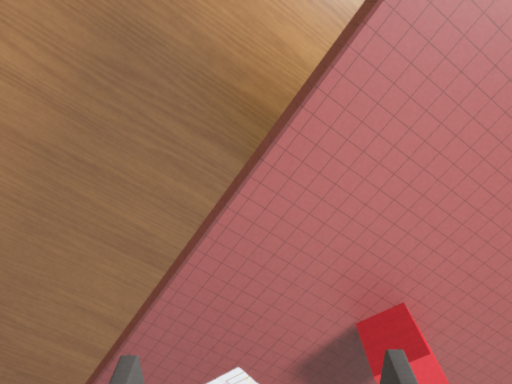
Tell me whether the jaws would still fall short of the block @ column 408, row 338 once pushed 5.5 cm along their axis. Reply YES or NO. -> YES
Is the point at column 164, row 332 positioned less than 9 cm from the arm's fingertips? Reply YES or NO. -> NO
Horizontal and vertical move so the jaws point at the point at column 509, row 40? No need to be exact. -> 14 cm to the right, then 10 cm up
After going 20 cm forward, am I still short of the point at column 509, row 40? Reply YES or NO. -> NO
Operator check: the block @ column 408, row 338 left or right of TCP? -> Right
